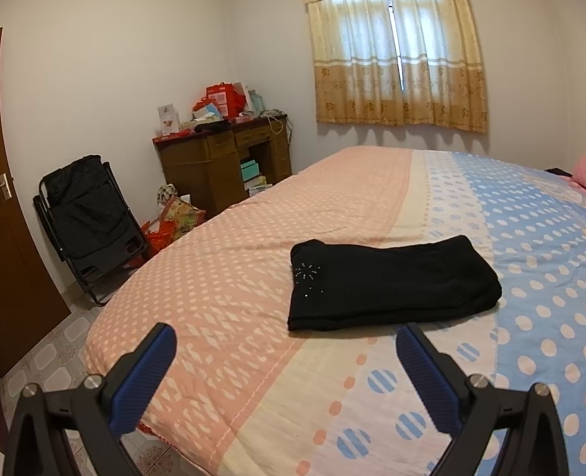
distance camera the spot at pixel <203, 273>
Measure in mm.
Looking through the camera, the spot at pixel <203, 273> is about 395 mm away.

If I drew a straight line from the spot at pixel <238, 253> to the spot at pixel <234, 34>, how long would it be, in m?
Between the spot at pixel <238, 253> and the spot at pixel <234, 34>, the distance is 2.836 m.

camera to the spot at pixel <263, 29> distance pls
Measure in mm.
The spot at pixel <263, 29> sits 2034 mm from the camera.

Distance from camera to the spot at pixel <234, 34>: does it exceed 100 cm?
yes

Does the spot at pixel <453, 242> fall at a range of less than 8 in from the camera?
no

